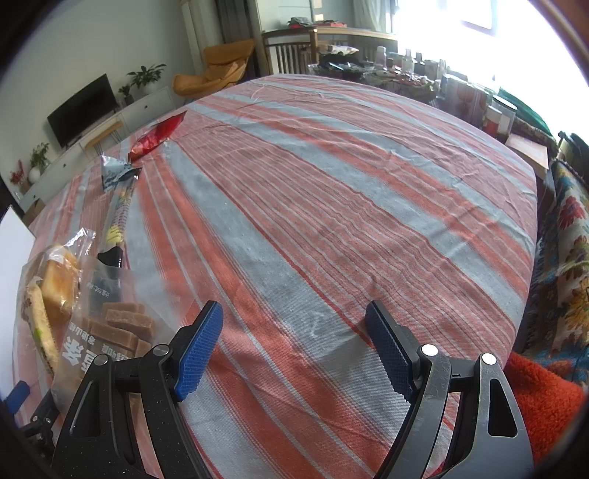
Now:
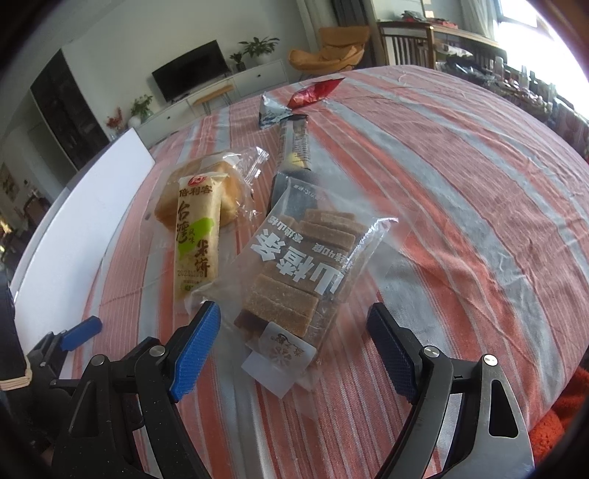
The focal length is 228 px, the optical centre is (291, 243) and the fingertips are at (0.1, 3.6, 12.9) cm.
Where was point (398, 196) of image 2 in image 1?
[191, 263]
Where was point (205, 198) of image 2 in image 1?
[31, 310]
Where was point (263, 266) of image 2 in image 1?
[74, 370]
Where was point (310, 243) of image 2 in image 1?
[100, 344]
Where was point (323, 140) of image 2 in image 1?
[144, 201]
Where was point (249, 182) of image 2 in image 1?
[79, 269]
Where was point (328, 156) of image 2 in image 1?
[142, 223]
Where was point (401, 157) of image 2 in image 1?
[206, 206]
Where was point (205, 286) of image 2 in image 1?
[52, 385]
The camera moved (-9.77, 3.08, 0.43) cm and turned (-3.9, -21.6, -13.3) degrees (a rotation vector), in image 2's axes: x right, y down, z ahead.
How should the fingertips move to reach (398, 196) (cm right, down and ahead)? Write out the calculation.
In image 1: (191, 263)
Lens distortion: too large to triangulate
Depth by eye: about 16.5 cm
Right of the camera: about 8.5 cm
Down from the camera: about -3.8 cm
From the fingertips = (right, down, depth) - fingertips = (8.5, -3.8, 16.5) - (0.1, 3.6, 12.9) = (8.4, -7.4, 3.6) cm
Between the fingers? no
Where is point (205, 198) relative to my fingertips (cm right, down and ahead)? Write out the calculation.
In image 1: (31, 310)
Lens distortion: too large to triangulate
Depth by eye: about 14.5 cm
Right of the camera: about -5.9 cm
Down from the camera: about -3.1 cm
From the fingertips = (right, down, depth) - fingertips = (-5.9, -3.1, 14.5) - (0.1, 3.6, 12.9) = (-6.0, -6.7, 1.6) cm
Between the fingers? no
